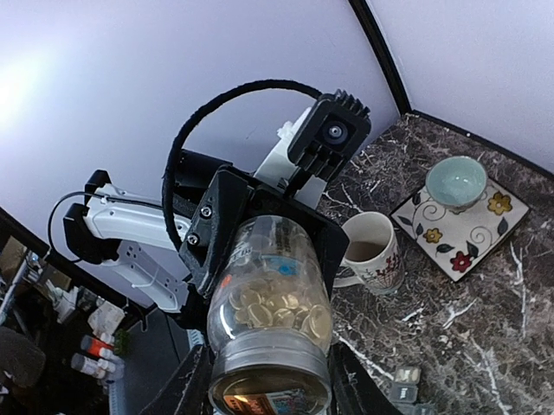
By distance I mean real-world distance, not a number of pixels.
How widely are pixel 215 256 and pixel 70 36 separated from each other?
0.610 m

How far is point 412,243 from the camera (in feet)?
1.690

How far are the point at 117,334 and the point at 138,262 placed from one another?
0.549 m

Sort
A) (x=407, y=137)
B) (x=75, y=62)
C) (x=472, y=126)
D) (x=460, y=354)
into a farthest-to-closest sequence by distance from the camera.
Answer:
1. (x=407, y=137)
2. (x=472, y=126)
3. (x=75, y=62)
4. (x=460, y=354)

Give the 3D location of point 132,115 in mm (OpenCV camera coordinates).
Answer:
(-293, -200, 572)

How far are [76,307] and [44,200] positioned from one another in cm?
78.9

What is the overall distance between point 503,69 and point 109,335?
1.240 m

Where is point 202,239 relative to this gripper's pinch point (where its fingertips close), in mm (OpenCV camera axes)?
(-41, -32, 85)

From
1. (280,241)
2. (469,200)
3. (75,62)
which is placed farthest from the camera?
(75,62)

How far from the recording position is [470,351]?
0.337 metres

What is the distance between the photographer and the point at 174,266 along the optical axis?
80.4 centimetres

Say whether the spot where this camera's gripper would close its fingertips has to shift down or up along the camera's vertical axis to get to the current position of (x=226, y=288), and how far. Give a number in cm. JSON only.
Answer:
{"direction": "up", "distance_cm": 2.2}

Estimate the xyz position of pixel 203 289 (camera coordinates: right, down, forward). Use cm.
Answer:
(-2.9, 3.6, 12.7)

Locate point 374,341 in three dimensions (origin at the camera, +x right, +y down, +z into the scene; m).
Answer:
(0.176, 0.224, 0.441)

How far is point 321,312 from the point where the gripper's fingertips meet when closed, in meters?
0.025

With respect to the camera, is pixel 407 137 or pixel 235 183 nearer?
pixel 235 183

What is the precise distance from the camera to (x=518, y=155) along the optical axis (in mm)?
478

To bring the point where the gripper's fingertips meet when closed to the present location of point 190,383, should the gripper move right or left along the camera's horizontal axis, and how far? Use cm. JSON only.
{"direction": "left", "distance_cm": 2.2}

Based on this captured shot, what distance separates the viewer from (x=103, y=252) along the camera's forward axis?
39.0cm

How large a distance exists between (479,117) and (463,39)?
7.56 inches

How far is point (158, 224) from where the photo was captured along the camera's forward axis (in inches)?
13.07

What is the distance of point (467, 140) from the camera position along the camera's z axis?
0.573 meters

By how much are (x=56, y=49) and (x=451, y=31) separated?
79.8cm

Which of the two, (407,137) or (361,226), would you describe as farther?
(407,137)

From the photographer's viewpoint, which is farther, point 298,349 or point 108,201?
point 108,201

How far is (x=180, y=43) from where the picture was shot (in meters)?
0.535

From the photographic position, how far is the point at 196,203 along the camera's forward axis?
10.73 inches
